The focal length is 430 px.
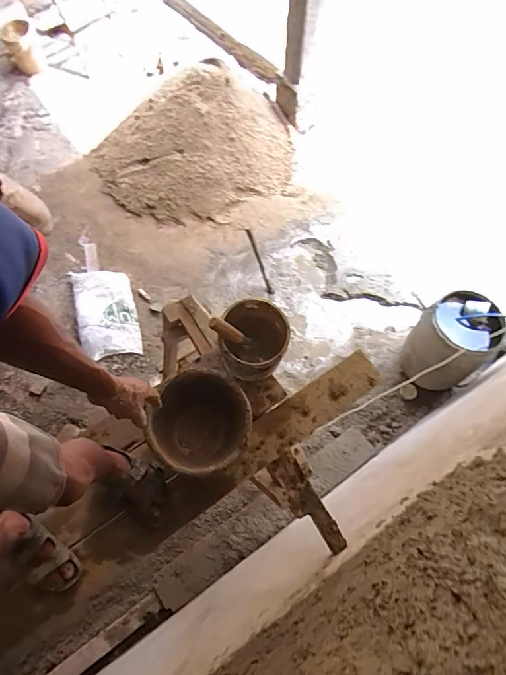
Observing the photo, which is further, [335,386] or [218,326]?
[335,386]

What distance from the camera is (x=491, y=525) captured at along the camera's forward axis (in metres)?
0.66

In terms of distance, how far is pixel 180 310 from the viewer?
1346 mm

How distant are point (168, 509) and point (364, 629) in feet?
1.96

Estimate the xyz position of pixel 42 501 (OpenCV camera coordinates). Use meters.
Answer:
(-0.323, 0.252, 0.666)

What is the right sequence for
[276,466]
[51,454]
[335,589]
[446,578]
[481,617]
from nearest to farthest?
[481,617] < [446,578] < [51,454] < [335,589] < [276,466]

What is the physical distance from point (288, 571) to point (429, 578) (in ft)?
7.30

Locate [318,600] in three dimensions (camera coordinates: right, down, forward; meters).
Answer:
(0.140, 0.562, 0.927)

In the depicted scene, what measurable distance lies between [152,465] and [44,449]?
1.700ft

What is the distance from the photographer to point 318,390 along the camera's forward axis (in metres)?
1.23

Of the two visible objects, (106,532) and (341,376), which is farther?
(341,376)

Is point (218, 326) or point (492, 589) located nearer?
point (492, 589)

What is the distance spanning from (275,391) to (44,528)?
68.8 centimetres

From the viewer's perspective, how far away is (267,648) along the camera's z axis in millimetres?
876

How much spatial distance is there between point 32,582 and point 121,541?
0.22 meters

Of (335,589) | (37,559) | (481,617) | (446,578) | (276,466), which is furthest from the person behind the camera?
(276,466)

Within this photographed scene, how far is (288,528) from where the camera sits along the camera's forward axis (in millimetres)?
2730

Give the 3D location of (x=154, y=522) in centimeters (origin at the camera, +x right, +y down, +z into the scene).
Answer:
(-24.9, 46.8, 110.1)

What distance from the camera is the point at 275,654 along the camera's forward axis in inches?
32.18

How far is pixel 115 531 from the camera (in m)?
1.10

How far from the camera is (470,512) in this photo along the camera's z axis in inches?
30.48

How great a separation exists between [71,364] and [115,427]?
673 mm

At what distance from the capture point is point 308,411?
1220mm
